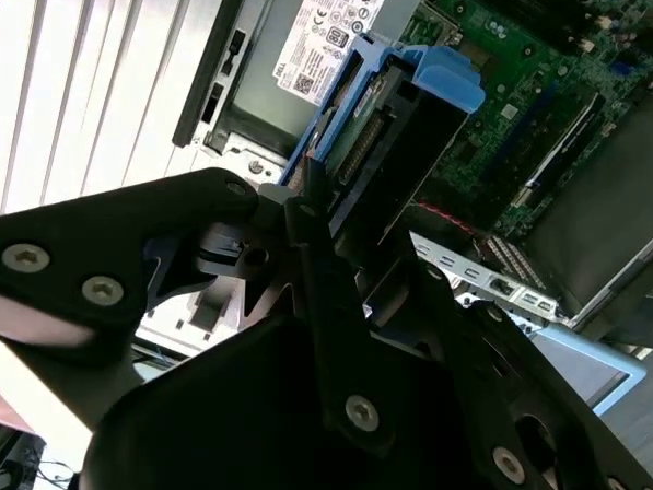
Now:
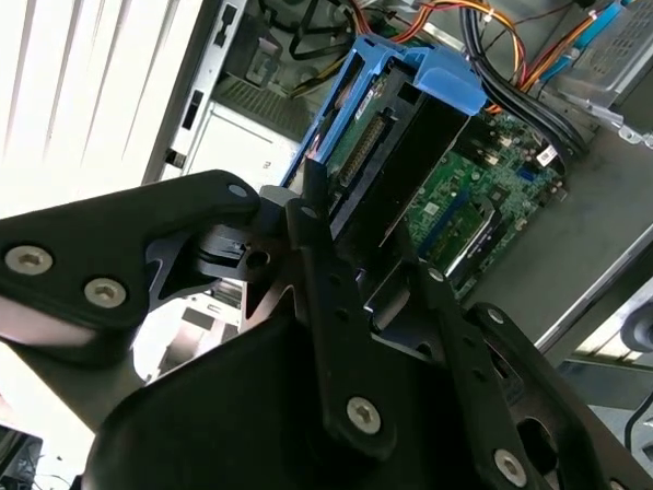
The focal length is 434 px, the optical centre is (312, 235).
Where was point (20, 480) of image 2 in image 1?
[24, 467]
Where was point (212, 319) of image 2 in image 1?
hidden
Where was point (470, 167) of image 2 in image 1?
[557, 60]
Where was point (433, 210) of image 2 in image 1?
[511, 114]
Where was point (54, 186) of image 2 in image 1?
[84, 90]
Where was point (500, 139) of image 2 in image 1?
[598, 20]
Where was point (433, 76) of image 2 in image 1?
moved
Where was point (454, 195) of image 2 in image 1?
[539, 91]
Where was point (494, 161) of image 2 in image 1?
[590, 47]
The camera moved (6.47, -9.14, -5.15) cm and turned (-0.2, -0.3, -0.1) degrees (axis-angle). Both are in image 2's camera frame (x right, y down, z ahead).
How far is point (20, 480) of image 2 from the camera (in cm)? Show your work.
In image 1: (24, 467)
Lens distortion: small
Without the rotation = (24, 467) rotated by (0.2, 0.3, 0.1) degrees = (27, 464)
Parallax in y = 464 - 480 = -16 px
Pixels from centre = 464 - 235 = 229 px
Depth = (focal length * move down - pixels from centre * move ahead) / parallax = (434 * (-9.14) - 229 * (-5.15)) / (-16) = (-3966.76 - (-1179.35)) / (-16) = -2787.41 / (-16) = 174.2 cm
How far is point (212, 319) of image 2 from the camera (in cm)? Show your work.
In image 1: hidden, so can't triangulate
Depth ~ 52.7 cm
